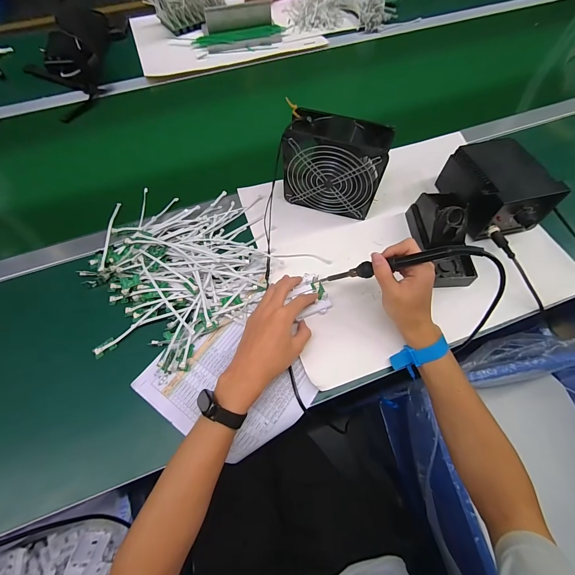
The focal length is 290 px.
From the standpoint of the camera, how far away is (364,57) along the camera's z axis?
87.4 cm

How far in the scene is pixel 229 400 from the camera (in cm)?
33.1

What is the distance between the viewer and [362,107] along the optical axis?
3.136 feet

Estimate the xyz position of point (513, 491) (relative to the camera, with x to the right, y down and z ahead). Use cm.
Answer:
(26.4, 23.7, 33.5)

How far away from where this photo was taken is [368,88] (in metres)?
0.921

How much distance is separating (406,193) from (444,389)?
34.8 cm

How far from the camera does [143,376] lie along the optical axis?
0.392 meters

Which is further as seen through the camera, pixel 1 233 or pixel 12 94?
pixel 12 94

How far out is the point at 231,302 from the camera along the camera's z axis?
0.430m

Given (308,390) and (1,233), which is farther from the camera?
(1,233)

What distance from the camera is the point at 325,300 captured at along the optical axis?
433 mm

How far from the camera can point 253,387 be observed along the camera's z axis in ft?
1.099

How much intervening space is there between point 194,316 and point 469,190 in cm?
48.4

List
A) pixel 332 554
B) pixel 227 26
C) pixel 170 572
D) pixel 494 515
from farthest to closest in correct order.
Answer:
1. pixel 227 26
2. pixel 332 554
3. pixel 494 515
4. pixel 170 572

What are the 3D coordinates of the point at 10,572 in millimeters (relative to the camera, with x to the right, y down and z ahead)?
(-533, 549, 554)

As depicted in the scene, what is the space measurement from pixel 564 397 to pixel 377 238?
0.588m

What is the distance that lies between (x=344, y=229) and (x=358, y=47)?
28.46 inches

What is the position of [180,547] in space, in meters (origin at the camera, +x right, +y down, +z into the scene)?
(-0.111, 0.271, 0.300)

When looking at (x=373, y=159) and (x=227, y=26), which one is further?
(x=227, y=26)

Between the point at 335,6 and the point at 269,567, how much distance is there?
1.259 metres

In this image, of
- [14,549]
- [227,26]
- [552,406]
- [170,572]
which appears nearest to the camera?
[170,572]

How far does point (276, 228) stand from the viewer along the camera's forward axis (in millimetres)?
500

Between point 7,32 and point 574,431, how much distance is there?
1.646 metres
